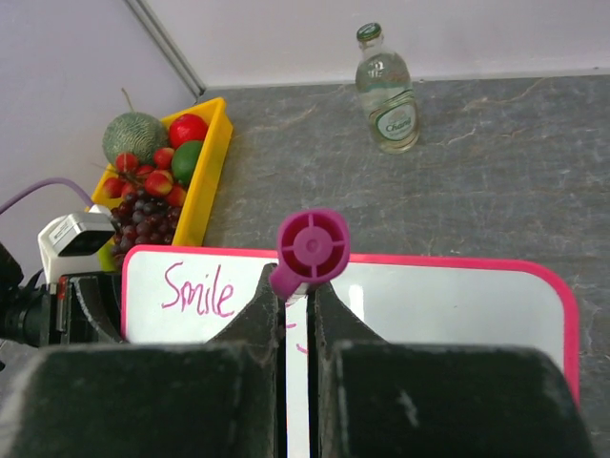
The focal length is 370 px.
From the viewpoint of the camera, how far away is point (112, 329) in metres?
0.33

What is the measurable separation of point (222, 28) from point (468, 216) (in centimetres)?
60.5

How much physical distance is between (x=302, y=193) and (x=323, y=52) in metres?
0.30

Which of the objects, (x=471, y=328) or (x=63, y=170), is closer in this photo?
(x=471, y=328)

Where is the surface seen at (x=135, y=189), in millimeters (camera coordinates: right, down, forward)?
(-273, -65, 605)

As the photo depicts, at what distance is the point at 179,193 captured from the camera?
0.61 metres

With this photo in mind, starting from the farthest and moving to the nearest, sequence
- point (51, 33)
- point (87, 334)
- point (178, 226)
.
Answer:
1. point (51, 33)
2. point (178, 226)
3. point (87, 334)

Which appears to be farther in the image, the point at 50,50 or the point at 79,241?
the point at 50,50

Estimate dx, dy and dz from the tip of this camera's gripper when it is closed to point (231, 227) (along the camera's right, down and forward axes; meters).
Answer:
(-0.107, -0.021, 0.416)

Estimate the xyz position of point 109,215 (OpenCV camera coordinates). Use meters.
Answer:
(-0.202, -0.015, 0.385)

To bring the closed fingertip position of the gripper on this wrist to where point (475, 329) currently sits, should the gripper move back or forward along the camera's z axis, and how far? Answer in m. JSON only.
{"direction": "forward", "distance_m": 0.050}

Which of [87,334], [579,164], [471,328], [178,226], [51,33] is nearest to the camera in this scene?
[471,328]

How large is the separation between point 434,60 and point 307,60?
240 millimetres

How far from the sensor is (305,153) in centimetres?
59.4

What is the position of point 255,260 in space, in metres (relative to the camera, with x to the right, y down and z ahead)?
(-0.035, 0.023, 0.277)

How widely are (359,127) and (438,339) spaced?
0.43m

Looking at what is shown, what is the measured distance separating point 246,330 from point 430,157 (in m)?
0.45

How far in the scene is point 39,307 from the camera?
34.4 centimetres

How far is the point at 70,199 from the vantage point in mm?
745

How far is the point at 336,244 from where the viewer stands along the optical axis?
81 millimetres

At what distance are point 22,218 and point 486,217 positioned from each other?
776 mm

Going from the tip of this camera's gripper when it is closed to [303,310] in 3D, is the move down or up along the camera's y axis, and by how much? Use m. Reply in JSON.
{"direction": "down", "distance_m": 0.037}

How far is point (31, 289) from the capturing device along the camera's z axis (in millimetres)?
366

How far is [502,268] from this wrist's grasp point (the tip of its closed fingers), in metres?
0.12

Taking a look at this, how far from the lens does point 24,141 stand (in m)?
0.67

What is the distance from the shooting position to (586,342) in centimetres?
30.9

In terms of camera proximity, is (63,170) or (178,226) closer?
(178,226)
